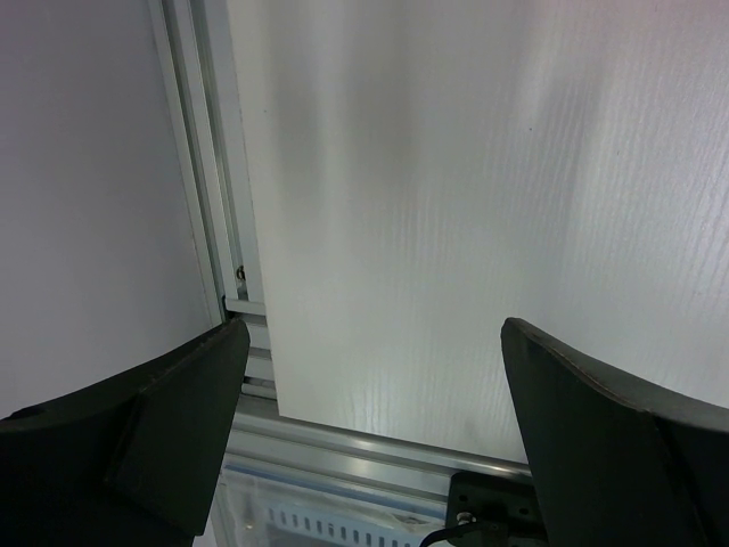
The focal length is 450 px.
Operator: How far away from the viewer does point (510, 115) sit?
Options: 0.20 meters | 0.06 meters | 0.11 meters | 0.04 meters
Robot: 0.20 meters
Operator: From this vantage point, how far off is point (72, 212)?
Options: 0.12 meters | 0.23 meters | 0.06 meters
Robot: 0.23 meters
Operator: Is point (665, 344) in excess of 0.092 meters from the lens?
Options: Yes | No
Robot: Yes
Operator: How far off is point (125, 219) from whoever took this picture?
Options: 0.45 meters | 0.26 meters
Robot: 0.26 meters
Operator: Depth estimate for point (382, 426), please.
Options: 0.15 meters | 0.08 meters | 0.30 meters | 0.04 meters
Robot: 0.30 meters
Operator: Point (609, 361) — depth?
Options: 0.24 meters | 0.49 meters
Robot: 0.24 meters
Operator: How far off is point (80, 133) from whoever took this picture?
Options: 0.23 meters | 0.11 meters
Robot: 0.23 meters
